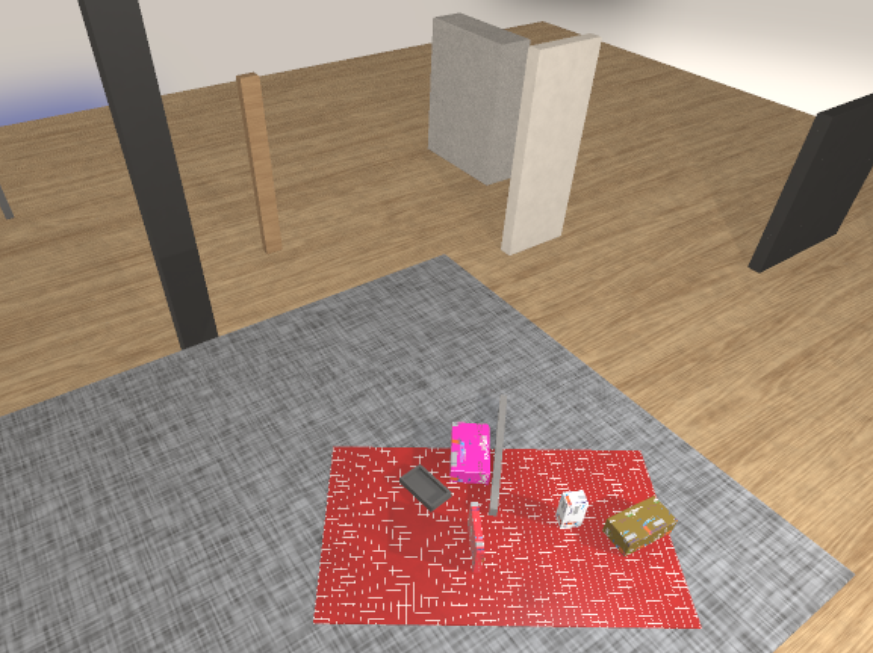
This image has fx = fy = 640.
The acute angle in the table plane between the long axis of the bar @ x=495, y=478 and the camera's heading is 6°.
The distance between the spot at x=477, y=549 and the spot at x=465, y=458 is 181 mm.
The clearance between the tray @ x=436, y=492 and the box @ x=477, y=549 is 50 mm.
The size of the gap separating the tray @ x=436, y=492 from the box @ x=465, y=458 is 19 mm.
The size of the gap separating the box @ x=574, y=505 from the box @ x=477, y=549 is 126 mm.
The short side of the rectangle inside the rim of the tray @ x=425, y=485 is 35 mm.
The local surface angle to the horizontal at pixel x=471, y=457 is 0°.
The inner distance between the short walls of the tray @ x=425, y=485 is 65 mm.
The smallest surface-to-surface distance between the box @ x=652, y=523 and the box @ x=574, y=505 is 32 mm.
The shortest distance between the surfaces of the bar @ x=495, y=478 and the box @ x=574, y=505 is 89 mm.
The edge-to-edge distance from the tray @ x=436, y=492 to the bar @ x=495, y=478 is 61 mm.
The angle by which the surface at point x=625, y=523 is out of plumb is 89°.
